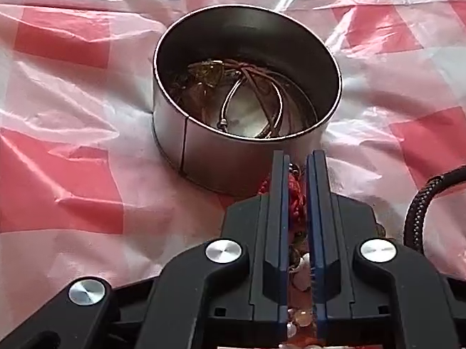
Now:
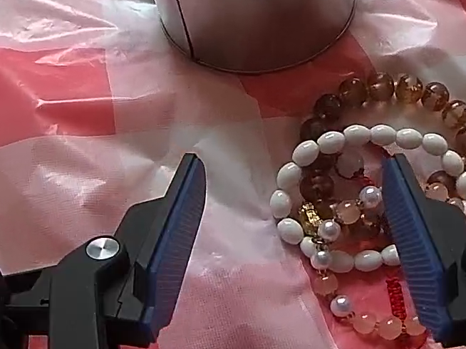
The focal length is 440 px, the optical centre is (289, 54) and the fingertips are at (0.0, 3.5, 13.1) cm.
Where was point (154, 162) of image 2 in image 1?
[151, 261]
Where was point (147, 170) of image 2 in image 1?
[146, 267]
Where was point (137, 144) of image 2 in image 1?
[139, 245]
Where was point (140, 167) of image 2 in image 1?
[140, 263]
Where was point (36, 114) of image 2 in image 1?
[58, 207]
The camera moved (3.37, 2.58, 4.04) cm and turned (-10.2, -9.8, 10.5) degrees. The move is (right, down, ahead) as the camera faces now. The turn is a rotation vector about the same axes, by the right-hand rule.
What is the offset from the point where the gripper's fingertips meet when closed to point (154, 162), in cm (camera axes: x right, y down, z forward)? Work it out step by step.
Match in image 1: (151, 261)
Lens distortion: significant, but it mostly cancels in the depth
With the camera's turn undone = (151, 261) rotated by (10.2, 9.8, -10.5) degrees = (265, 180)
Parallax in x = 265 - 154 = 111 px
Pixels from centre = 265 - 289 = -24 px
Depth = (focal length × move right - pixels from centre × move ahead) / parallax = (440 × 3.37 - (-24) × 4.04) / 111 = (1482.8 - (-96.96)) / 111 = 1579.76 / 111 = 14.2 cm
Right of the camera ≈ -4.6 cm
Down from the camera ≈ 3.7 cm
From the fingertips = (right, down, depth) - fingertips = (-4.6, 3.7, 14.2) - (0.0, 3.5, 13.1) = (-4.6, 0.2, 1.1) cm
Between the fingers? maybe
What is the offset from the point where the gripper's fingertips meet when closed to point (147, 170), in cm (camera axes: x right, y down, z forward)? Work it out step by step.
Match in image 1: (146, 267)
Lens distortion: significant, but it mostly cancels in the depth
With the camera's turn undone = (146, 267) rotated by (10.2, 9.8, -10.5) degrees = (262, 186)
Parallax in x = 262 - 147 = 115 px
Pixels from centre = 262 - 289 = -27 px
Depth = (focal length × move right - pixels from centre × move ahead) / parallax = (440 × 3.37 - (-27) × 4.04) / 115 = (1482.8 - (-109.08)) / 115 = 1591.88 / 115 = 13.8 cm
Right of the camera ≈ -4.8 cm
Down from the camera ≈ 3.9 cm
From the fingertips = (right, down, depth) - fingertips = (-4.8, 3.9, 13.8) - (0.0, 3.5, 13.1) = (-4.8, 0.4, 0.7) cm
Between the fingers? maybe
